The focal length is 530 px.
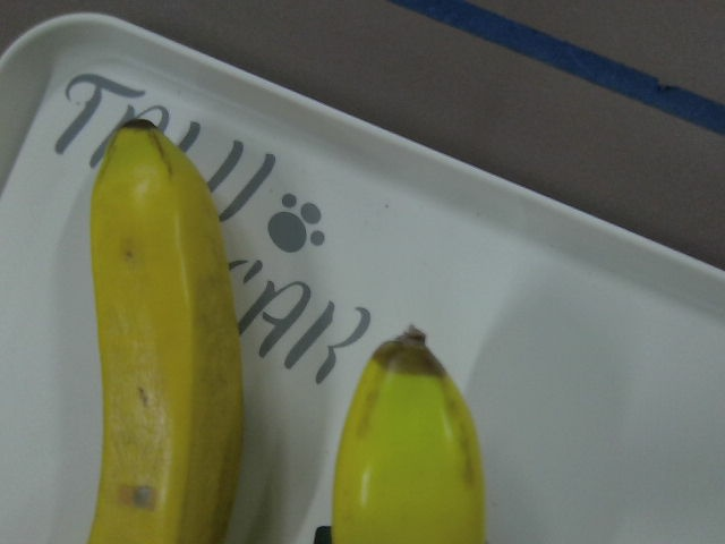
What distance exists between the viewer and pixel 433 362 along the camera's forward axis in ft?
0.396

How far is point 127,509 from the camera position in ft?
0.458

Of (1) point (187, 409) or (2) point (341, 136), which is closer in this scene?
(1) point (187, 409)

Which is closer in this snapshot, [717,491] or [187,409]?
[187,409]

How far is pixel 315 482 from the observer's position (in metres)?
0.175

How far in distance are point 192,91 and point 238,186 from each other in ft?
0.120

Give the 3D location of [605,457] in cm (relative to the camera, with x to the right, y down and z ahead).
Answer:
(7.8, 5.9, 17.0)

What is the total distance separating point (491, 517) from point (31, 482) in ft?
0.510

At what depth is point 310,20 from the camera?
0.183 meters

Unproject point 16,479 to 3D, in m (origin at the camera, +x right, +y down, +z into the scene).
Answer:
(-0.119, 0.070, 0.179)

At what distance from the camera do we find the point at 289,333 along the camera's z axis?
0.177 m

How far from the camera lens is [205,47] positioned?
184 mm

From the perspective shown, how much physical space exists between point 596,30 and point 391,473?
158 mm

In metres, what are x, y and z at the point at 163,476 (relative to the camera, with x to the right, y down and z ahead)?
(-0.053, 0.053, 0.139)

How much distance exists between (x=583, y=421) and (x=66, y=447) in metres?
0.173

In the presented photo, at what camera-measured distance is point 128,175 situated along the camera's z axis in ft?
0.484

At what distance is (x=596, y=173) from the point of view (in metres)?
0.176

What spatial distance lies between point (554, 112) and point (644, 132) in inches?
1.19

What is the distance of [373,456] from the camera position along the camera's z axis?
116mm

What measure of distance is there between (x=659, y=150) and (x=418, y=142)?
8.0cm

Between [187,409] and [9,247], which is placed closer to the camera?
[187,409]
